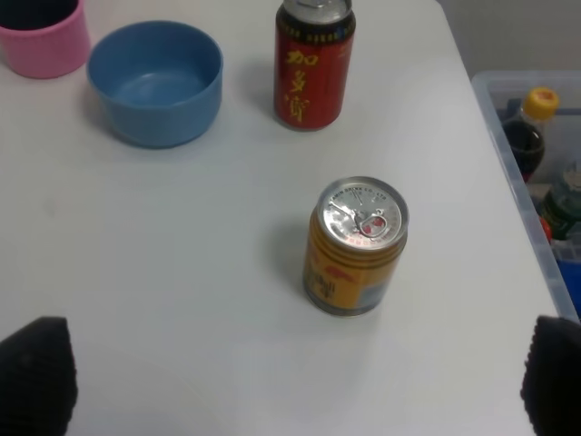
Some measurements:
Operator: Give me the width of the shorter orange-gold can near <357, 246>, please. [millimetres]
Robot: 62
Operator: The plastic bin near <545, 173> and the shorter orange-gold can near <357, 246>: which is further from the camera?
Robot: plastic bin
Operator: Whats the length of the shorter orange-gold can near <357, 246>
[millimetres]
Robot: 102
